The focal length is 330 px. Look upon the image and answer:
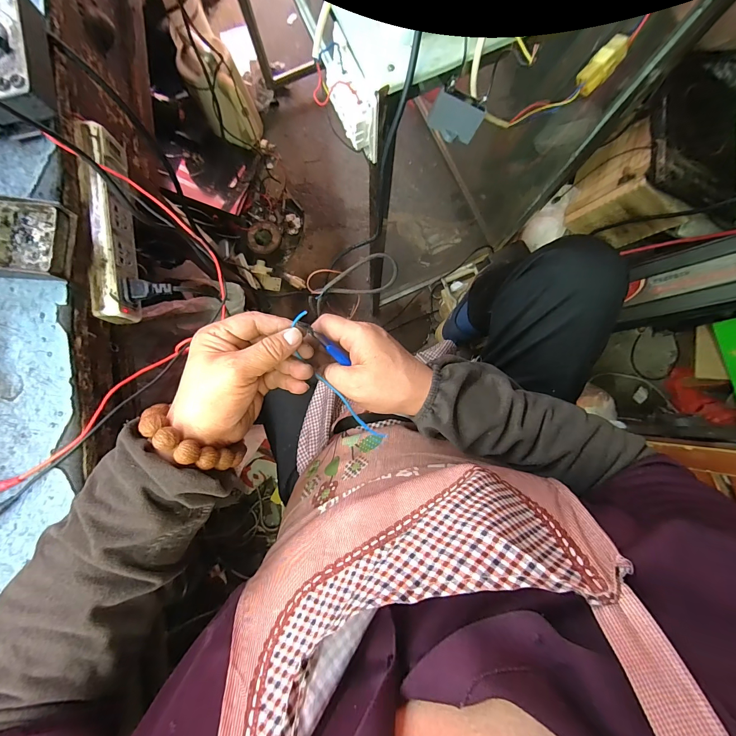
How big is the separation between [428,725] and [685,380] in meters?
1.286

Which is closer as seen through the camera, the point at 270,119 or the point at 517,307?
the point at 517,307

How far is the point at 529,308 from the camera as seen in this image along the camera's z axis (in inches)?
17.56

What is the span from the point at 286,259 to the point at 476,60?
37.26 inches

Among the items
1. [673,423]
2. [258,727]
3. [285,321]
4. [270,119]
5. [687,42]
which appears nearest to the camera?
[258,727]

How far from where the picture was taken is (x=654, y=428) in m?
0.918

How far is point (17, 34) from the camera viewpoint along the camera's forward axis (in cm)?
29.0

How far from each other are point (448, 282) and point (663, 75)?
540 millimetres

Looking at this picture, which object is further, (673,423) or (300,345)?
(673,423)

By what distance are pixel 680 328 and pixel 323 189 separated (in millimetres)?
1222

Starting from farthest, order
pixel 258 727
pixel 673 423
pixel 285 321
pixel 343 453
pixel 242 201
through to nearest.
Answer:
pixel 242 201, pixel 673 423, pixel 343 453, pixel 285 321, pixel 258 727

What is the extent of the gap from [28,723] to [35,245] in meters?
0.371

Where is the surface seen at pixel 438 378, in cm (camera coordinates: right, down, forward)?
(6.7, 1.0, 31.3)

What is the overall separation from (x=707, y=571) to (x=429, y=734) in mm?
153

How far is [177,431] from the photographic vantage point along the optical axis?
0.852 ft

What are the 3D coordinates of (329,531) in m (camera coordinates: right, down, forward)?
(-0.030, 0.128, 0.259)

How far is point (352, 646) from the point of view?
6.90 inches

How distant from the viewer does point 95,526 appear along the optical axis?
9.43 inches

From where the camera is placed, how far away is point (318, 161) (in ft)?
3.855

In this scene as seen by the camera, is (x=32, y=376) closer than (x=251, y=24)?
Yes

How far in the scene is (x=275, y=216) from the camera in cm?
114.4

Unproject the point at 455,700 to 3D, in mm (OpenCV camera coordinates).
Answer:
(38, 143, 143)

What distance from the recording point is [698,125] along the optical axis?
778mm
